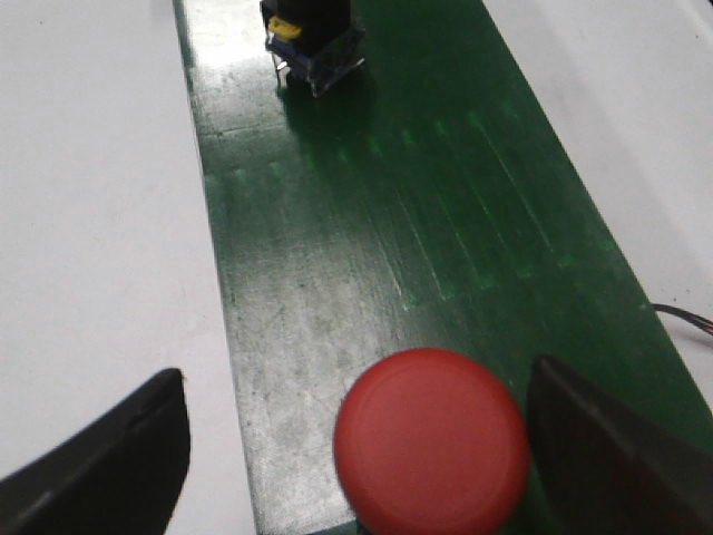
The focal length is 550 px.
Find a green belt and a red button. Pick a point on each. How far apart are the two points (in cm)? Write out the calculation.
Green belt: pixel (368, 223), depth ~ 21.4 cm
Red button: pixel (432, 440), depth ~ 10.8 cm
Gap across the image ~ 5.0 cm
Depth gap = 21.4 - 10.8 = 10.6 cm
Total distance = sqrt(gap across the image**2 + depth gap**2) = sqrt(5.0**2 + 10.6**2) = 11.7 cm
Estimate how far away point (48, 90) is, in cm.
35.5
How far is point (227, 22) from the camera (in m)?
0.27
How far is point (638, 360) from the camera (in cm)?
18.3
